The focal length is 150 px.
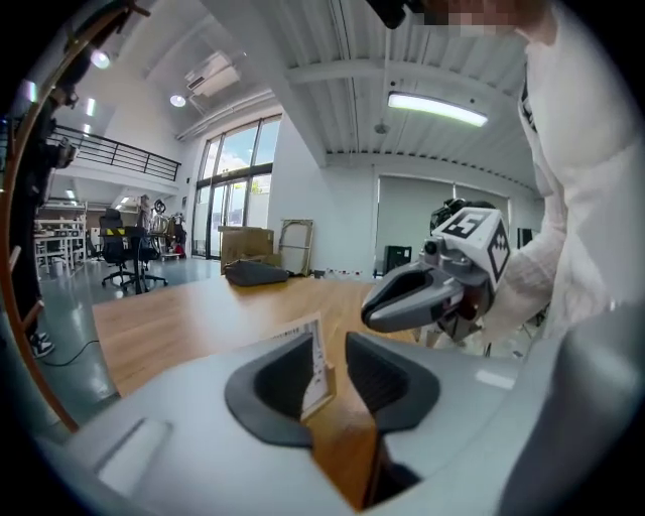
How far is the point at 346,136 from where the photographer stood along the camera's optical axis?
7.477 feet

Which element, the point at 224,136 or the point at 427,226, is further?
the point at 224,136

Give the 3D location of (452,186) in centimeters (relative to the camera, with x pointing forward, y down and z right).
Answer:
(265.4, -158.2, 280.7)

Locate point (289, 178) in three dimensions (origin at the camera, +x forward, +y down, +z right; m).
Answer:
(3.187, -1.791, -0.832)

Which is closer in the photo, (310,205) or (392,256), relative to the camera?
(392,256)

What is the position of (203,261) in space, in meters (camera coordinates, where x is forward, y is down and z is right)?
(3.905, 0.123, -3.758)

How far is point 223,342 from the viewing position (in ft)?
0.972

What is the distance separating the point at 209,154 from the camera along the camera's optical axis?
13.002 ft

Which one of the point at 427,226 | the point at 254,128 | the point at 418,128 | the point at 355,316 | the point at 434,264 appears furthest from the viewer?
the point at 254,128

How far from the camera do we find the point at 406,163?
2.656 metres

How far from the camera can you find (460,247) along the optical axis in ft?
0.474

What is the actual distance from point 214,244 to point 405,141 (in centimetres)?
551.5

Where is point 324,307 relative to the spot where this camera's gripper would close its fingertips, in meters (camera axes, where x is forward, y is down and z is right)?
(0.471, 0.145, -0.017)

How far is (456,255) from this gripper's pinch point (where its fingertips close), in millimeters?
159

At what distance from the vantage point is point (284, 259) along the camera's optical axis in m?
3.206

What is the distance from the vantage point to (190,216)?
4119mm

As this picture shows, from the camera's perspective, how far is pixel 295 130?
3.050 metres

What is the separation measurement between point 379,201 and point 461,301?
3.267 meters

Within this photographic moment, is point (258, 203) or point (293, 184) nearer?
point (293, 184)

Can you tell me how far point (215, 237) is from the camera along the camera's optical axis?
4.059 meters

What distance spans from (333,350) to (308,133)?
268.1 cm

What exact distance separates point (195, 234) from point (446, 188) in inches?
289.67

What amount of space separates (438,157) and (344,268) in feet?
10.185

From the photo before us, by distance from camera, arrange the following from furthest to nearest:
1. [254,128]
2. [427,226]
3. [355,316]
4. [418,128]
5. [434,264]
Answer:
1. [254,128]
2. [427,226]
3. [418,128]
4. [355,316]
5. [434,264]

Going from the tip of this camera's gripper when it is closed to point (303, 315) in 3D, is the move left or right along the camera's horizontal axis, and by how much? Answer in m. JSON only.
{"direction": "left", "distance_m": 0.085}

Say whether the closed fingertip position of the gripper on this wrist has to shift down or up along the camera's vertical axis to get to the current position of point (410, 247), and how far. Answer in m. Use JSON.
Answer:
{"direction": "up", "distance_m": 0.219}

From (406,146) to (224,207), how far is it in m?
4.869
